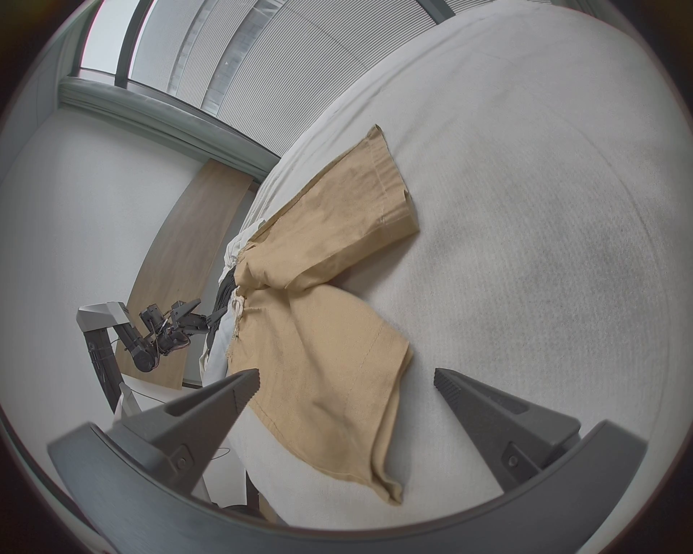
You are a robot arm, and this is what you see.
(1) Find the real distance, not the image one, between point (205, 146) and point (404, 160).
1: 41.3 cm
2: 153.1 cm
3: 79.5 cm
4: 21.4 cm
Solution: 2
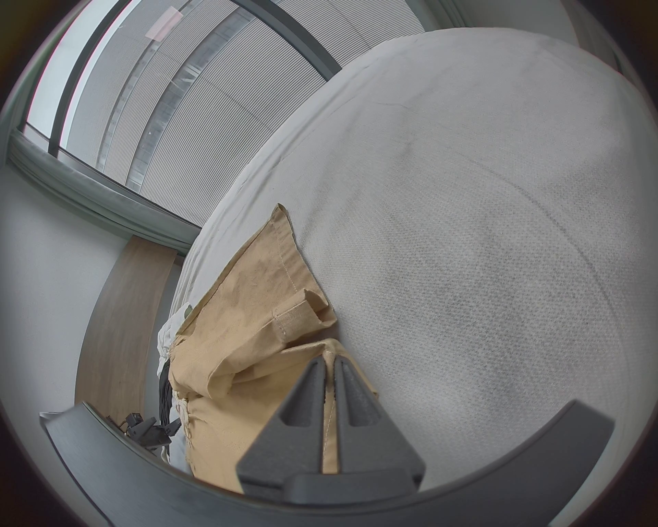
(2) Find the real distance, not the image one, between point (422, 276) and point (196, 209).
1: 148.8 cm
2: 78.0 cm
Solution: 1
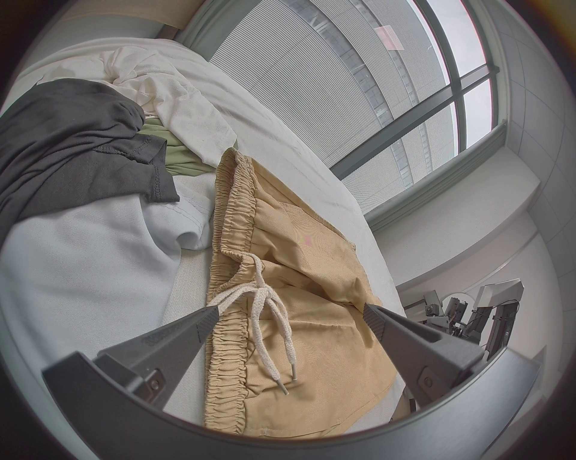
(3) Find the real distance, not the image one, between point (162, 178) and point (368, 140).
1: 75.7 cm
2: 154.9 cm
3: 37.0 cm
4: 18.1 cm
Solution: 2
